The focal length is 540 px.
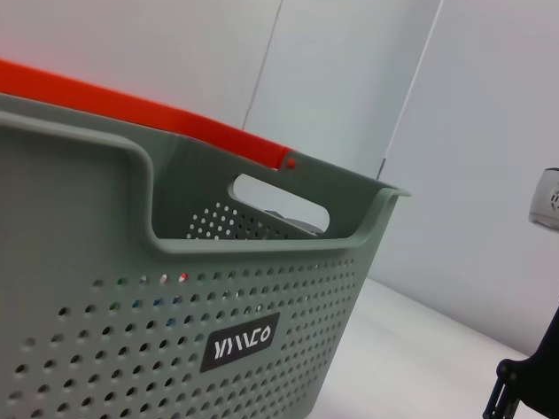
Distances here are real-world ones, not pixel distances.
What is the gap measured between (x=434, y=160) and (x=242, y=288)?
70.2 centimetres

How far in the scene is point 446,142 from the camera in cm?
88.6

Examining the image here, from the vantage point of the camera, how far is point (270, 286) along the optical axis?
11.04 inches

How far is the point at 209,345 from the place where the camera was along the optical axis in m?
0.255

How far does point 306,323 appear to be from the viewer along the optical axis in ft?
1.103

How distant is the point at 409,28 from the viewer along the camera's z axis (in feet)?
2.727

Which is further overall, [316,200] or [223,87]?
[223,87]

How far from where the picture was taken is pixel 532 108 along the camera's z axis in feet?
2.702

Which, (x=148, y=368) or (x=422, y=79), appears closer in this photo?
(x=148, y=368)

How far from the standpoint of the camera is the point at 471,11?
0.864 meters

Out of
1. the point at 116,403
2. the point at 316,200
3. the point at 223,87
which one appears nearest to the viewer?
the point at 116,403

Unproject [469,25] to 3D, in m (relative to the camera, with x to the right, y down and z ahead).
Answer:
(0.301, -0.292, 0.866)

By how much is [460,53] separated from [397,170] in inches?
8.25

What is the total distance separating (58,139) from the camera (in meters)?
0.159

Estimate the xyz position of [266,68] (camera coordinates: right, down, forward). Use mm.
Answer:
(-15, -160, 612)

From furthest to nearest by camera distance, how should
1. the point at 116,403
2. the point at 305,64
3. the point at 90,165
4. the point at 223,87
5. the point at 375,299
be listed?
the point at 375,299, the point at 305,64, the point at 223,87, the point at 116,403, the point at 90,165

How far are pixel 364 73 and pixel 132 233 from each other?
0.642m

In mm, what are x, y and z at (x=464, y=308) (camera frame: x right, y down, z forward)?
(298, 160, 876)

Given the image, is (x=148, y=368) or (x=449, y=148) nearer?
(x=148, y=368)

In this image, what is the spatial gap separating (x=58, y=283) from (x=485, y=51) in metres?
0.826

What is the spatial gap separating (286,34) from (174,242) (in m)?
0.460

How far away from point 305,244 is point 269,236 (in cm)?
20.8

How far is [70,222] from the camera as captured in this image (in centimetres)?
17.5
